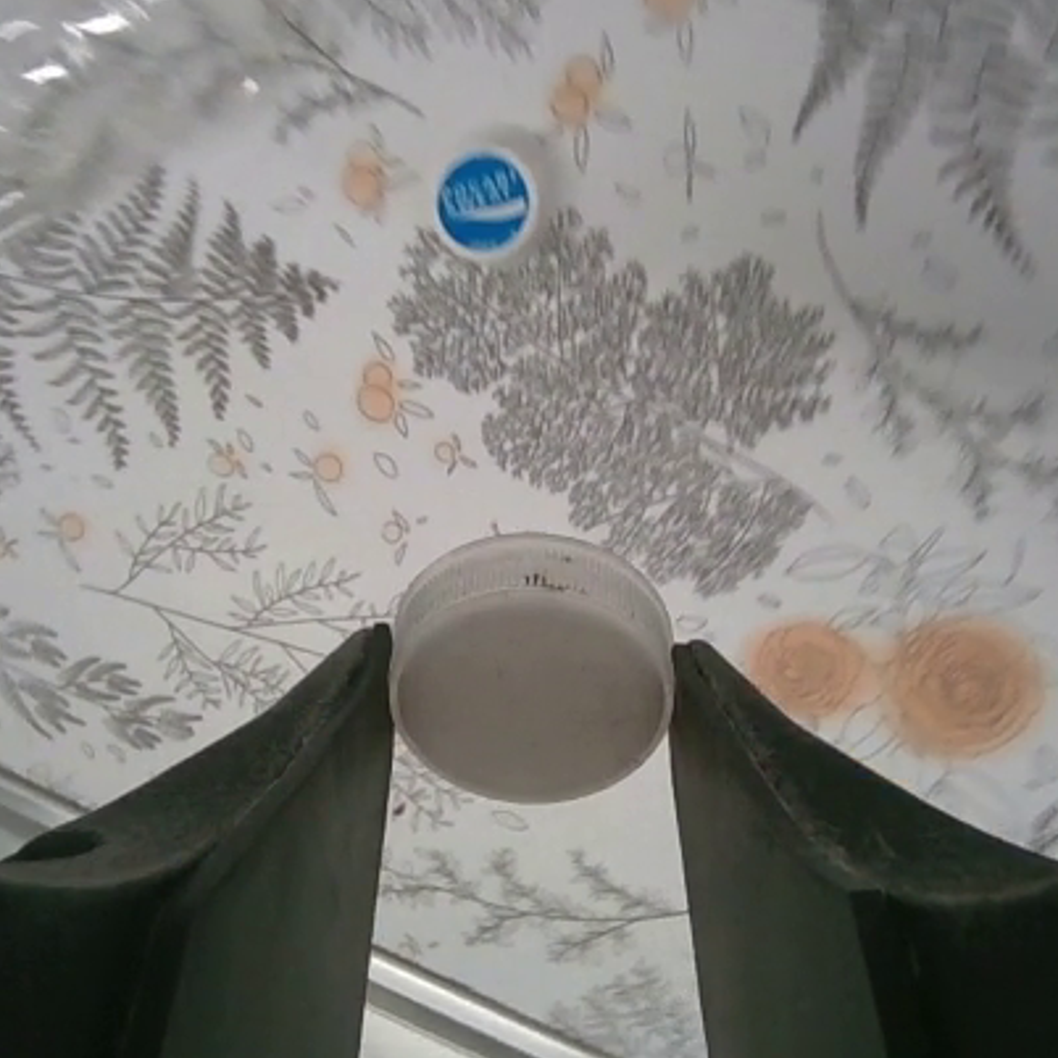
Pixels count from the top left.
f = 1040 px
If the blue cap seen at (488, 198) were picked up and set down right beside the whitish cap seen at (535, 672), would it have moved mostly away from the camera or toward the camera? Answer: Toward the camera
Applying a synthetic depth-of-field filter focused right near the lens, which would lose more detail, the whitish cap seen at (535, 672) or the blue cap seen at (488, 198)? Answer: The blue cap
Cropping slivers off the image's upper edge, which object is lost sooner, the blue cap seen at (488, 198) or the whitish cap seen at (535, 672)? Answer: The blue cap
